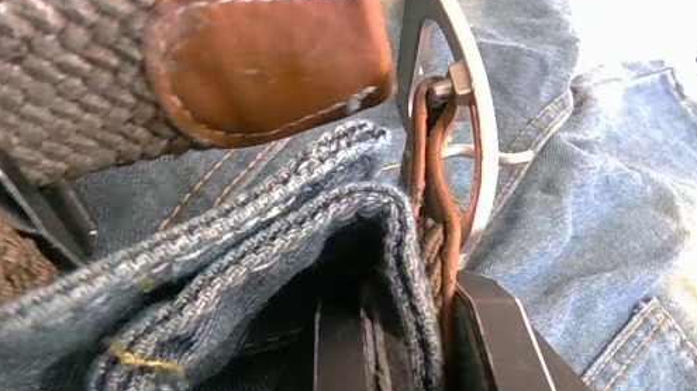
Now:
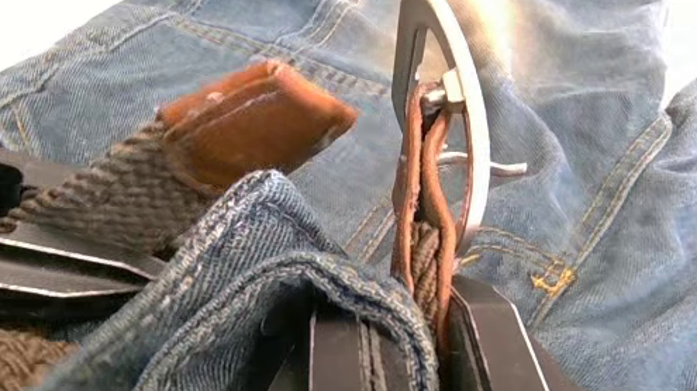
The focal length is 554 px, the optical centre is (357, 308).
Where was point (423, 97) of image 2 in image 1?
moved
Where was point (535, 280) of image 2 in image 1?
hidden
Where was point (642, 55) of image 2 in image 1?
[564, 23]
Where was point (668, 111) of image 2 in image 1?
[571, 89]
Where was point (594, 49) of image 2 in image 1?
[520, 3]
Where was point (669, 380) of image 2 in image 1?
hidden
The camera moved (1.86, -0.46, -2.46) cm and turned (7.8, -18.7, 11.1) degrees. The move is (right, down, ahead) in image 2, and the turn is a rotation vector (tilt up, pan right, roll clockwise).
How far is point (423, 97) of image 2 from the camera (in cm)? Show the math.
In image 1: it moved, so can't triangulate
Depth by eye: about 8.5 cm
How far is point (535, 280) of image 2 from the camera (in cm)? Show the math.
In image 1: hidden, so can't triangulate
Depth by eye: about 18.2 cm
